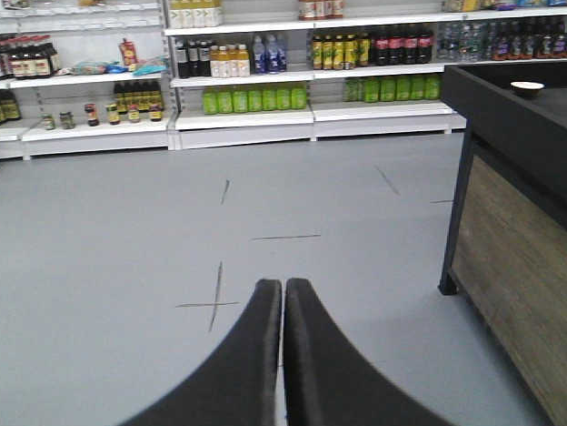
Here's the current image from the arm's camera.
Tell me the distance from the viewpoint to pixel (487, 406).
1.24 metres
How far does pixel (402, 105) lie from the point of view of this shot?
3.09 metres
Can you tell how far pixel (477, 17) is from the camera?
2.76 metres
What is the depth value of pixel (509, 257)?
1.13 metres
From this vantage point, how far off is pixel (528, 315)?
1.14 metres
What's the depth of pixel (19, 292) in this frame?
1.68 metres
dist pixel (524, 18) to pixel (487, 406)?
2.67 metres
